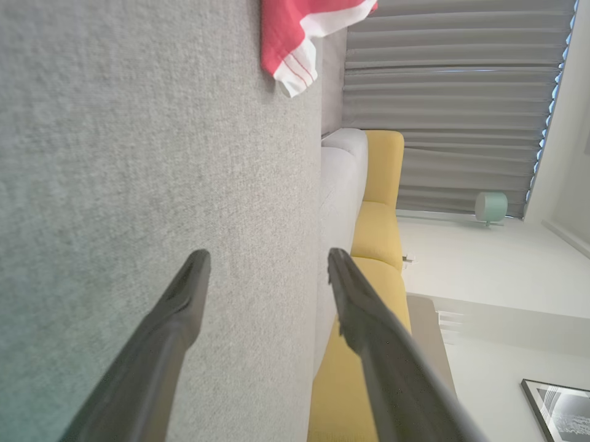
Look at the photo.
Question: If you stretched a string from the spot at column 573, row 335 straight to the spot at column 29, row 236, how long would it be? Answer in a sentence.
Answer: Taking depth into account, the spot at column 573, row 335 and the spot at column 29, row 236 are 2.58 m apart.

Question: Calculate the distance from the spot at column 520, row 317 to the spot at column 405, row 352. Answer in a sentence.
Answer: The distance from the spot at column 520, row 317 to the spot at column 405, row 352 is 2.33 m.

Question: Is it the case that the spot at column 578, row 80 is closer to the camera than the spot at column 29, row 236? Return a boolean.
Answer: False

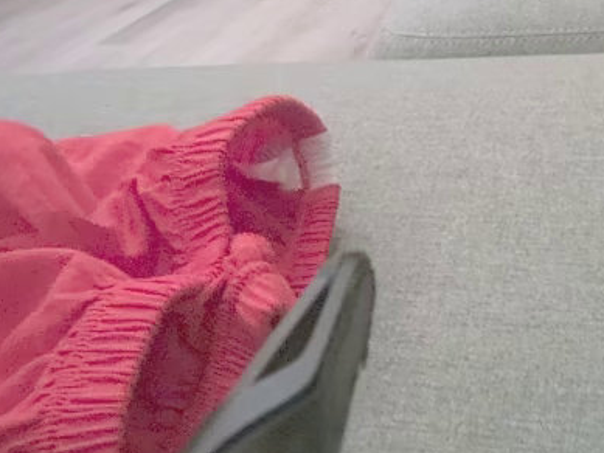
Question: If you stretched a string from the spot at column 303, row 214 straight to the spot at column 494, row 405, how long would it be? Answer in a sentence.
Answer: Taking depth into account, the spot at column 303, row 214 and the spot at column 494, row 405 are 0.10 m apart.

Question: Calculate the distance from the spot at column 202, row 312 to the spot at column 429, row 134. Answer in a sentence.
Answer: The distance from the spot at column 202, row 312 to the spot at column 429, row 134 is 0.16 m.

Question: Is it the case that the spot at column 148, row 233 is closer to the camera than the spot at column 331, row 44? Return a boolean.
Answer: True

